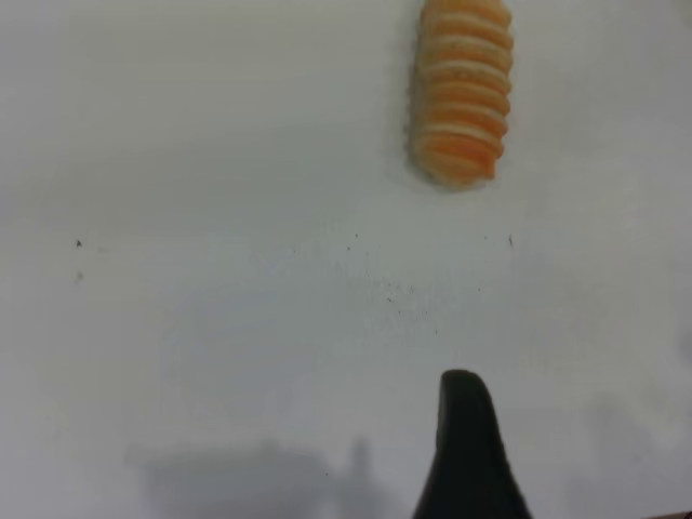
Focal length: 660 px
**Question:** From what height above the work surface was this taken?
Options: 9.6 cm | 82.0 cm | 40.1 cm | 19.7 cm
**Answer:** 40.1 cm

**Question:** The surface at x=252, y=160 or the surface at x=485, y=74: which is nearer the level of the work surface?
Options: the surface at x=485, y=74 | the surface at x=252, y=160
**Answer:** the surface at x=252, y=160

